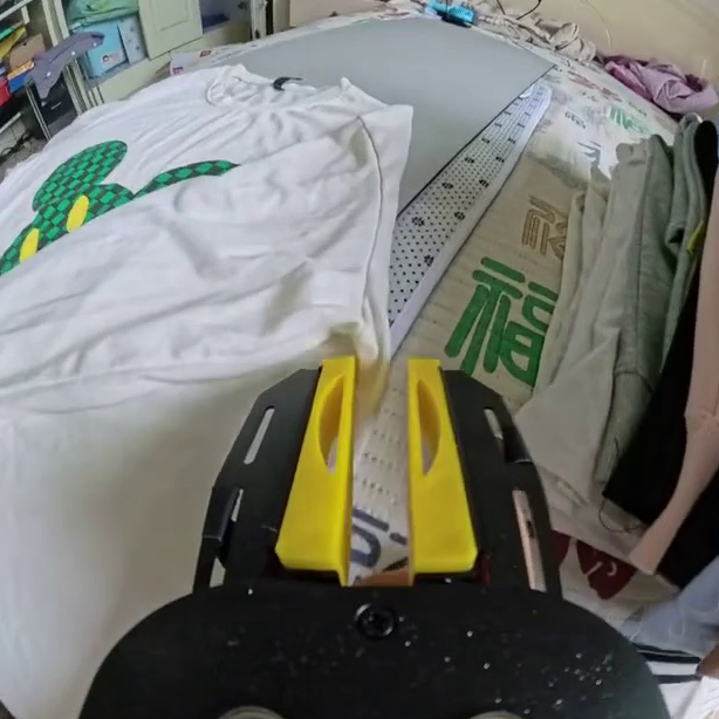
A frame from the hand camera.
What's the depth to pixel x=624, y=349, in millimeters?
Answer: 156 millimeters
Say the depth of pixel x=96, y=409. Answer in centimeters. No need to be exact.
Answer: 16 centimeters
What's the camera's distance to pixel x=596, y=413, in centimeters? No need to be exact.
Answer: 15 centimeters
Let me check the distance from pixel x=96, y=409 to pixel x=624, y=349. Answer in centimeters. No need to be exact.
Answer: 31 centimeters
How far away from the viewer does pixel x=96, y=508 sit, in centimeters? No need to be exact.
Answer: 14 centimeters
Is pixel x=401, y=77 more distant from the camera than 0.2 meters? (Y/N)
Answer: Y
